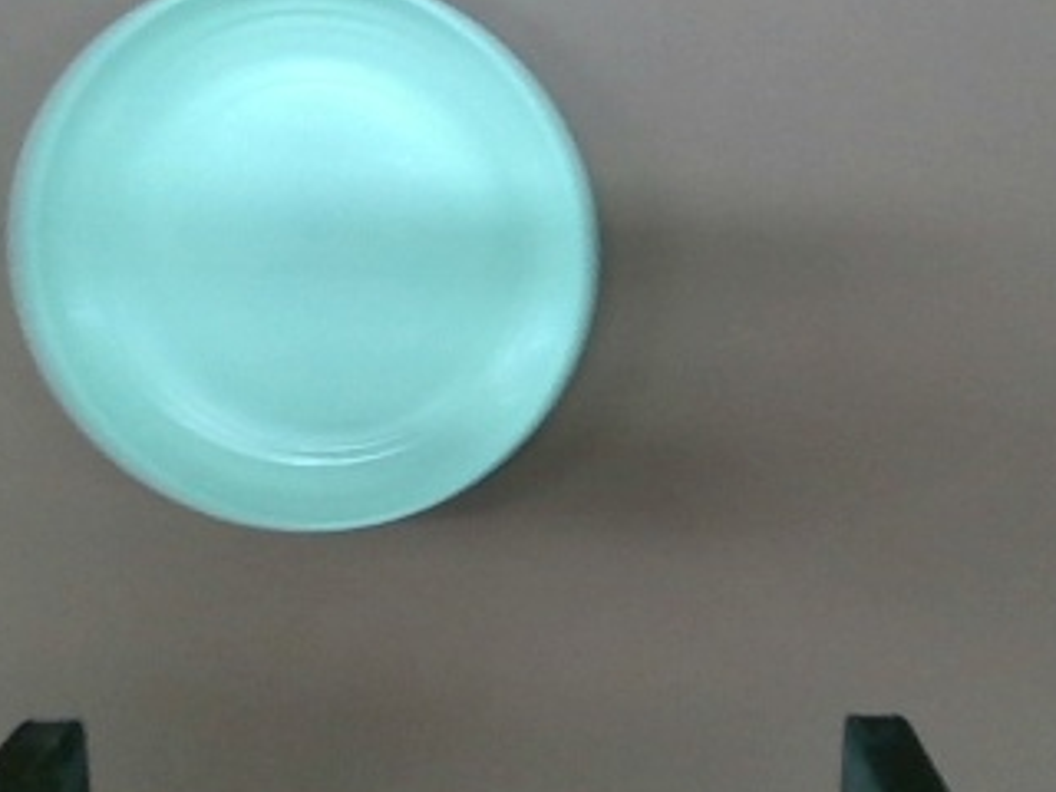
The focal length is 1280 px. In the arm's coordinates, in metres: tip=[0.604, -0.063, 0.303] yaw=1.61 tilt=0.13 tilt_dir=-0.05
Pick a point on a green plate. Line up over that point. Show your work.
Green plate: at (308, 216)
Where the gripper would land: (528, 257)
Gap right in the image ≈ -0.078 m
Gap up in the image ≈ 0.015 m
Image right, in the arm's axes = (cos(yaw), sin(yaw)) = (cos(1.61), sin(1.61)) = (-0.039, 0.999)
Image up, in the arm's axes = (-sin(yaw), cos(yaw)) = (-0.999, -0.039)
Move = gap right · image right + gap up · image up = -0.078 · (-0.039, 0.999) + 0.015 · (-0.999, -0.039) = (-0.012, -0.079) m
Goal = tip + move = (0.604, -0.063) + (-0.012, -0.079) = (0.592, -0.142) m
Distance to move = √((-0.012)² + (-0.079)²) = 0.080 m
Lined up already (within 0.02 m)? 0.080 ≥ 0.02, so no
